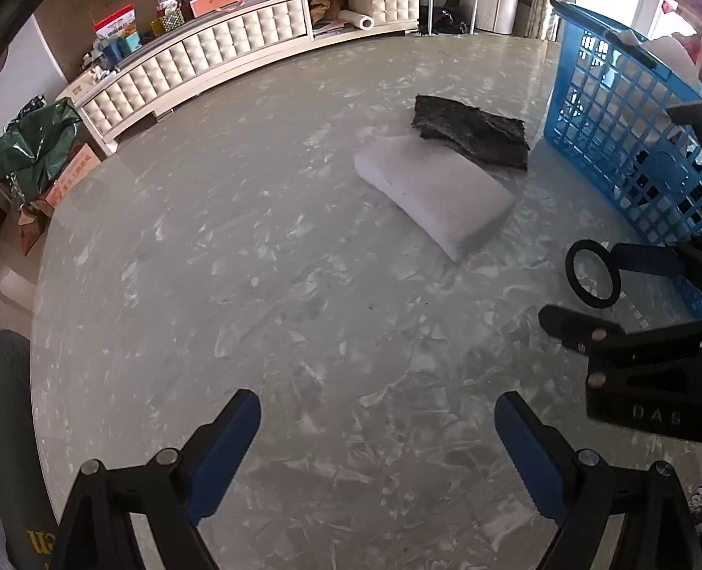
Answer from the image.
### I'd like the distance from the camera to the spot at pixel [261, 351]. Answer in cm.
15.2 centimeters

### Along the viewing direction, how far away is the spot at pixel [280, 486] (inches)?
4.8 inches

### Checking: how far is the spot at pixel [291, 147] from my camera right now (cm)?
21.9 centimeters

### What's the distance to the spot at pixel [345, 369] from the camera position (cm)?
14.4 centimeters

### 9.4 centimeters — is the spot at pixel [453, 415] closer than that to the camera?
no

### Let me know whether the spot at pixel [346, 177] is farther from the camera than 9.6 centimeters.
yes

